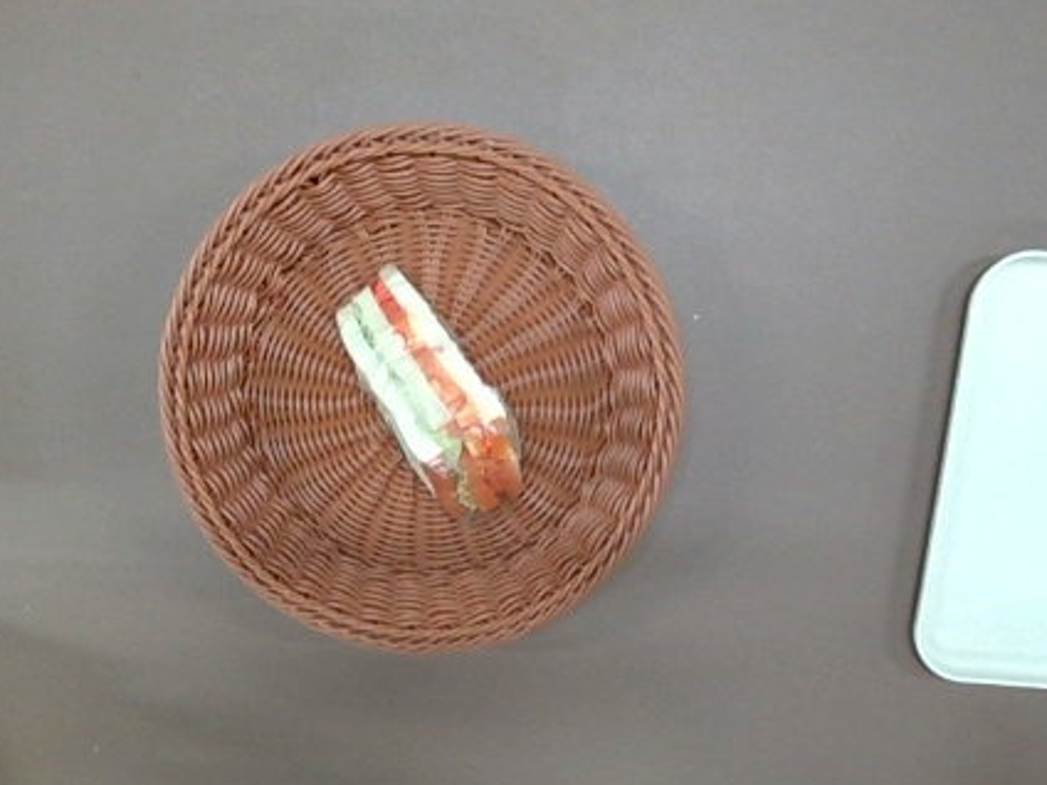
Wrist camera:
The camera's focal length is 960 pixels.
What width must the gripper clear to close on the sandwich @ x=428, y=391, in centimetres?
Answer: 5.0 cm
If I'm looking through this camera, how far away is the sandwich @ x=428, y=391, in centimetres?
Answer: 47.8 cm
